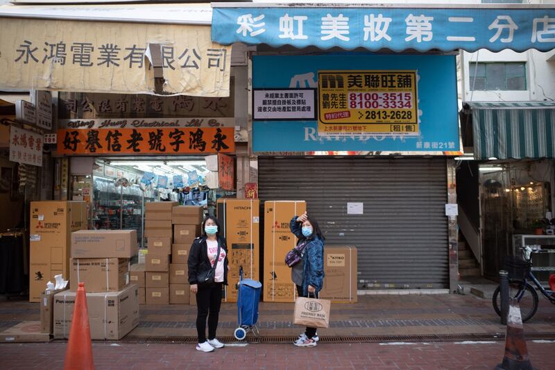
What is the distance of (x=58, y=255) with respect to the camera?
27.3 feet

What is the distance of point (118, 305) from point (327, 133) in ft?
17.2

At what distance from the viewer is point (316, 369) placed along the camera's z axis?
4.99 meters

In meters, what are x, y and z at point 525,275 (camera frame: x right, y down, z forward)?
(4.00, 1.46, 6.71)

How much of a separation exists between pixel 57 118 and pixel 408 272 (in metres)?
8.67

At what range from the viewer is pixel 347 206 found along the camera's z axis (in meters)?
9.14

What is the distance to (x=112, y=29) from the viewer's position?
23.4 feet

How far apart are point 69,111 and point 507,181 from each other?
1113 centimetres

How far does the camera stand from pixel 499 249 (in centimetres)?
1062

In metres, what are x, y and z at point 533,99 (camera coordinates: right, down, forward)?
(6.35, -2.12, 10.33)

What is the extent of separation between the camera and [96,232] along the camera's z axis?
634 cm

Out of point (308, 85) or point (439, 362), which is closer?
point (439, 362)

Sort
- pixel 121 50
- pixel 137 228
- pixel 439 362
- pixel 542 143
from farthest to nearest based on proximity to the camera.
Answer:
pixel 137 228 → pixel 542 143 → pixel 121 50 → pixel 439 362

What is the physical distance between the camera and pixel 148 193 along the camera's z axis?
10.3m

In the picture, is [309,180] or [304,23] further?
[309,180]

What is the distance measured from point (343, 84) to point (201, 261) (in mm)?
5257

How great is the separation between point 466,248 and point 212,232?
332 inches

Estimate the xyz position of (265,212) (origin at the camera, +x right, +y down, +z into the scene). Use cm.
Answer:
(-24, 55, 828)

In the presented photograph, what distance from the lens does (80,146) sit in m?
9.52

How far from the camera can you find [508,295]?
6543 millimetres

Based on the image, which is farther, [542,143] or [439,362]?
[542,143]

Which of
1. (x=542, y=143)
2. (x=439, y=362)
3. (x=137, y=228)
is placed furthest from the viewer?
(x=137, y=228)

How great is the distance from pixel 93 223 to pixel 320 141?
5776 mm
